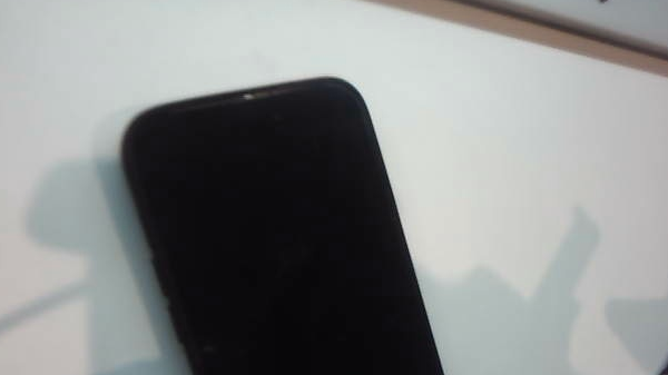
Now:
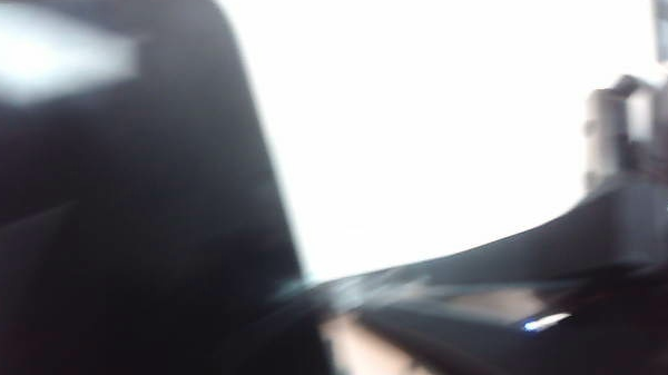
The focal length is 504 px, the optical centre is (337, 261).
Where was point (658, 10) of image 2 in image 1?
out of view
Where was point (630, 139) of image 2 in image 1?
out of view
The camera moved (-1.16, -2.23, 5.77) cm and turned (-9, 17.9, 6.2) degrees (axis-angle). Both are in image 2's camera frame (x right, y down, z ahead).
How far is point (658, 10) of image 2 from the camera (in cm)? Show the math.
Match in image 1: out of view, so can't triangulate
Depth ≈ 36.1 cm
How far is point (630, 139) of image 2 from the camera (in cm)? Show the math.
Match in image 1: out of view, so can't triangulate
Depth ≈ 18.0 cm
